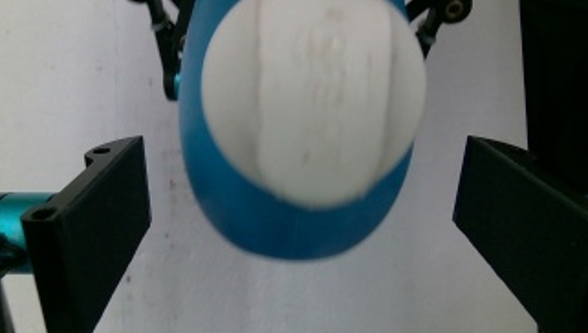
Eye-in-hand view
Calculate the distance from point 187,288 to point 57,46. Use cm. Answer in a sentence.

It comes to 20 cm.

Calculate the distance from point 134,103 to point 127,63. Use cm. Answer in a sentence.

It comes to 3 cm.

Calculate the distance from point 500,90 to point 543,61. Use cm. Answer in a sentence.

It comes to 17 cm.

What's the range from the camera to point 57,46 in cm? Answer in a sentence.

It's about 28 cm away.

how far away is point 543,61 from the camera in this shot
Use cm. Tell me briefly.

Around 42 cm.

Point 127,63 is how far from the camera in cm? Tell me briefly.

Depth: 28 cm.

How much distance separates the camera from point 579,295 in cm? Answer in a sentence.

Its depth is about 7 cm.

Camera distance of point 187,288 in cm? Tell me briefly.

Looks like 28 cm.

